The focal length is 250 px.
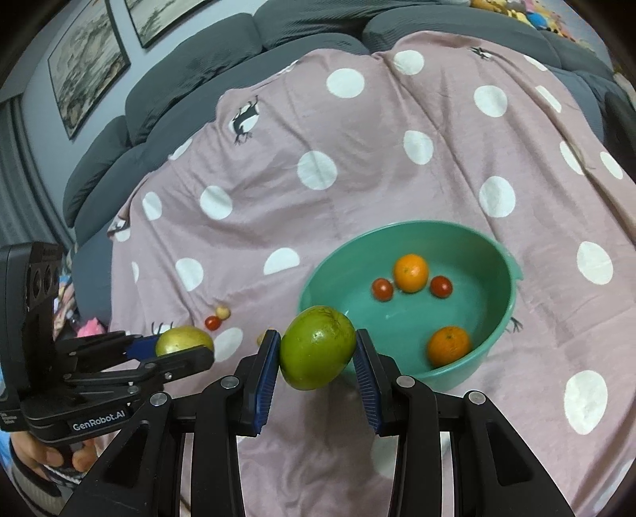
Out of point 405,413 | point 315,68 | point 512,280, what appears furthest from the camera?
point 315,68

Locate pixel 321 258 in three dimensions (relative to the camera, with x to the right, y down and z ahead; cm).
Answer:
(0.8, -2.1, 43.5)

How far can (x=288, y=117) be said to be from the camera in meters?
0.369

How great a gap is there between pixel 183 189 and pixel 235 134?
0.514 ft

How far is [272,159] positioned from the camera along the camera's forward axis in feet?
1.291

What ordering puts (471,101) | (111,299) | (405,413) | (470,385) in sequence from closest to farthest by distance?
1. (405,413)
2. (470,385)
3. (471,101)
4. (111,299)

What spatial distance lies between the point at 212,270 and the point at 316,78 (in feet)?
1.384

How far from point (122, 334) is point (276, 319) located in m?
0.232

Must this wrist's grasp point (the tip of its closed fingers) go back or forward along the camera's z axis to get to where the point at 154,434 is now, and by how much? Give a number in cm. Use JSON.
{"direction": "back", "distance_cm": 8.4}

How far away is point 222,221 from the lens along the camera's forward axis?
0.438 metres

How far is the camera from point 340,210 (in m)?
0.426

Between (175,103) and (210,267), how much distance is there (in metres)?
0.545

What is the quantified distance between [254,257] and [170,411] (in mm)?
419

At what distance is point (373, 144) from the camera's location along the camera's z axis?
1.254ft

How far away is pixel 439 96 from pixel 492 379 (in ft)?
1.488

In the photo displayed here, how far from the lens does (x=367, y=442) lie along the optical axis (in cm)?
16.8

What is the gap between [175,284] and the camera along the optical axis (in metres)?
0.448

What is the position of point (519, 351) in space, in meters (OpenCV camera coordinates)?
(0.199, 0.080, 0.169)

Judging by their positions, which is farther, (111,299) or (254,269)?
(111,299)

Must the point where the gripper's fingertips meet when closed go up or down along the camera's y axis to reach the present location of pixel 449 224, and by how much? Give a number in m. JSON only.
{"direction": "up", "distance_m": 0.089}

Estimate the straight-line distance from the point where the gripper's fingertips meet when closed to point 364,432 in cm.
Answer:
12.4

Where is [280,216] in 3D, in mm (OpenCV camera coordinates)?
(-67, -97, 433)

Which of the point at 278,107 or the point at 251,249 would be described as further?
the point at 251,249

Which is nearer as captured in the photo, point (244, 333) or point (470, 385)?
point (470, 385)

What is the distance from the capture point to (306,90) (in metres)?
0.353

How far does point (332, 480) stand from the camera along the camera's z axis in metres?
0.141

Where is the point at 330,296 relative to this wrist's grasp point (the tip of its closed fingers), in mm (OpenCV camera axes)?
(14, -5, 156)
